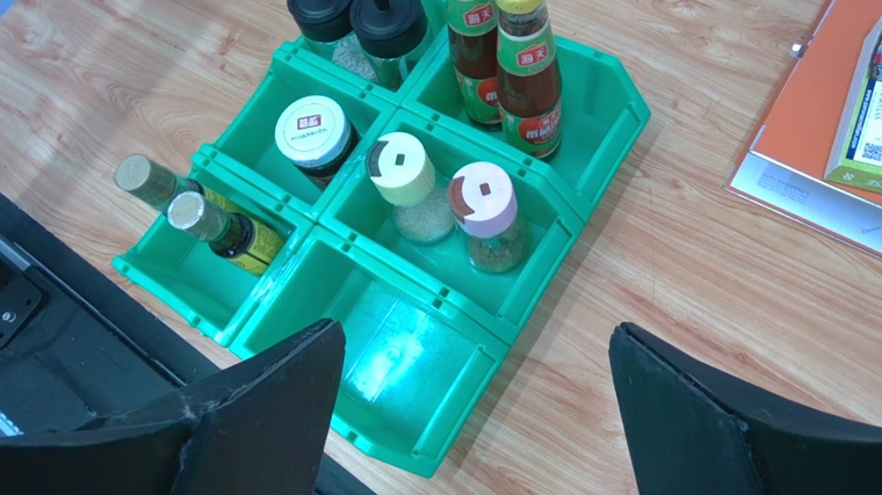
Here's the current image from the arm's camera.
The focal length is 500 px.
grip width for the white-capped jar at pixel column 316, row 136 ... 0.064 meters.
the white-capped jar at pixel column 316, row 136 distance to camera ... 0.404 meters.
